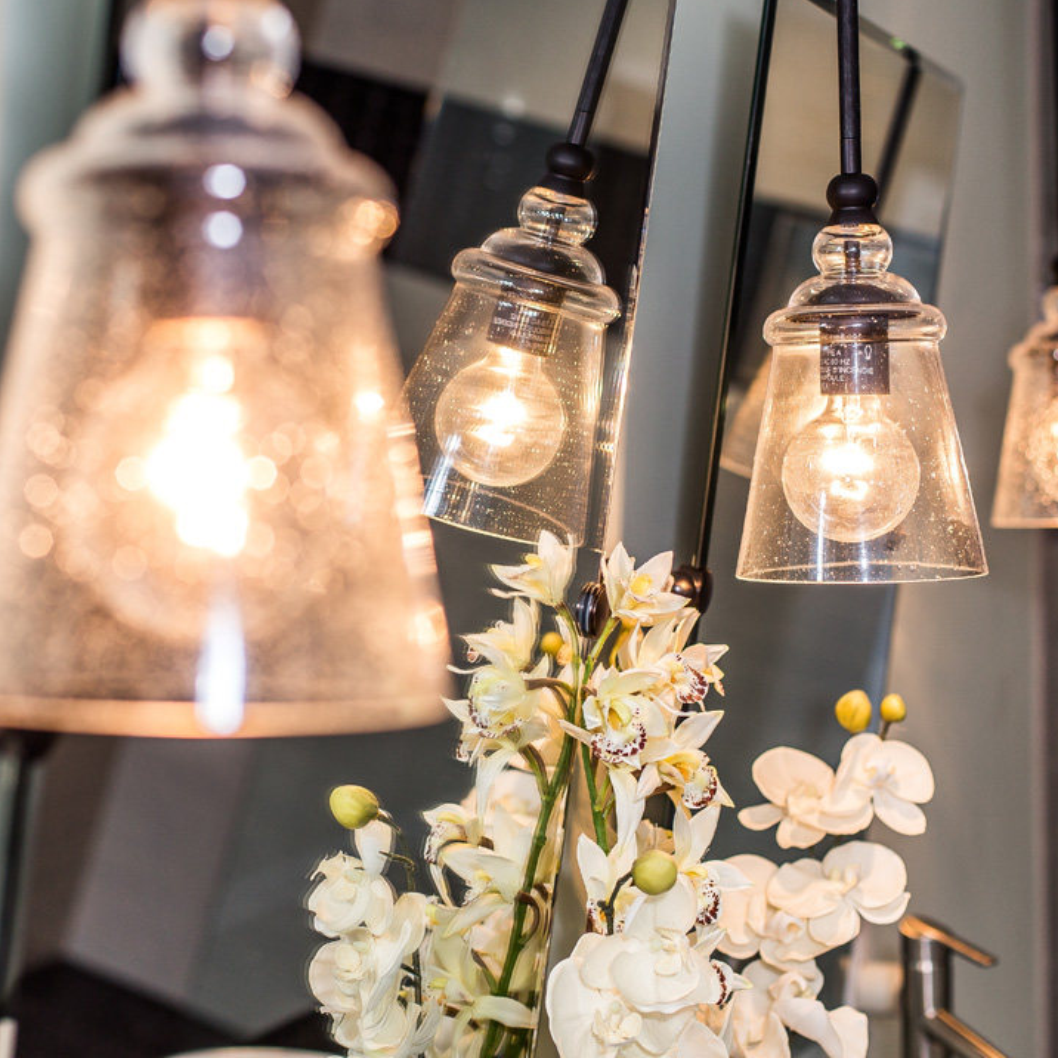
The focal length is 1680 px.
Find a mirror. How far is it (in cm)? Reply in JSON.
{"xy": [757, 291], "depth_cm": 112.8}
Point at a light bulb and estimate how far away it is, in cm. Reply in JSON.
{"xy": [170, 470], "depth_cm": 48.3}
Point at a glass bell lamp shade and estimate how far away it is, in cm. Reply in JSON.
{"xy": [203, 420], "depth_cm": 48.5}
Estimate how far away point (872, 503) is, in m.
0.863
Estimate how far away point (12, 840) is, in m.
0.696
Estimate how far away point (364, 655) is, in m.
0.485
